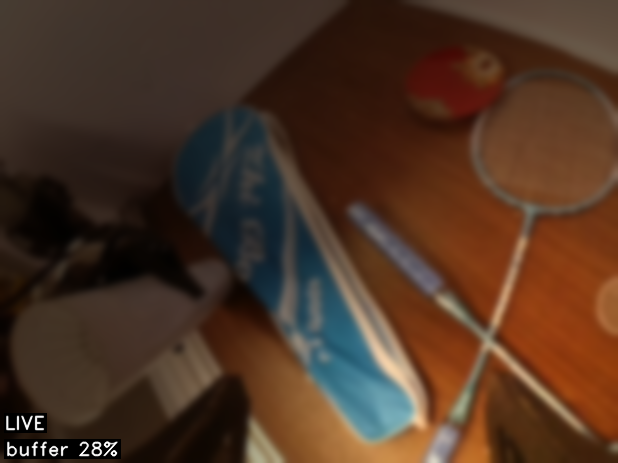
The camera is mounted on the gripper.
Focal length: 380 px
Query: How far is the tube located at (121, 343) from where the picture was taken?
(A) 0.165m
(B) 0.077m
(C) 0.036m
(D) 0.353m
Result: A
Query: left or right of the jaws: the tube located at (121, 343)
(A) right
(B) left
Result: B
